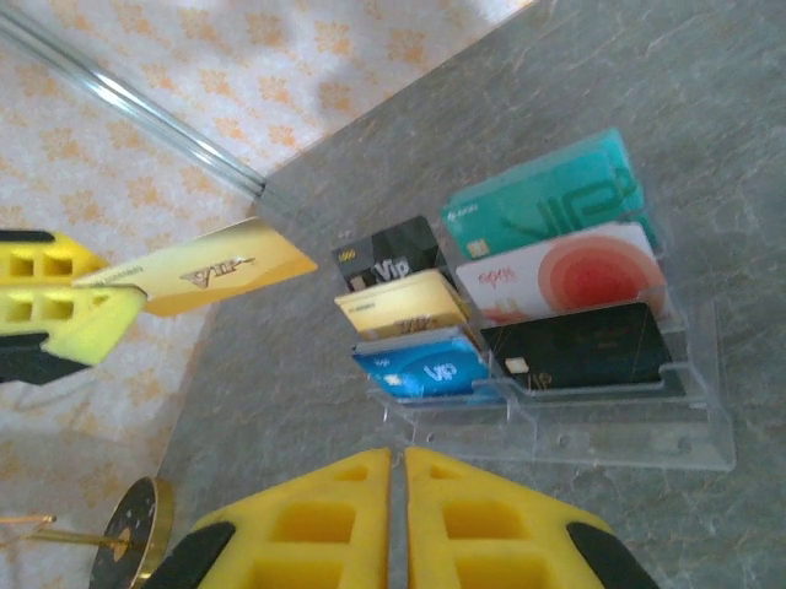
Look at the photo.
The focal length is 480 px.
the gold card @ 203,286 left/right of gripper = left
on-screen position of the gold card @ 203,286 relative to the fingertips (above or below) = above
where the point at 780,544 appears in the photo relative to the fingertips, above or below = below
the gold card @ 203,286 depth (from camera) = 205 millimeters
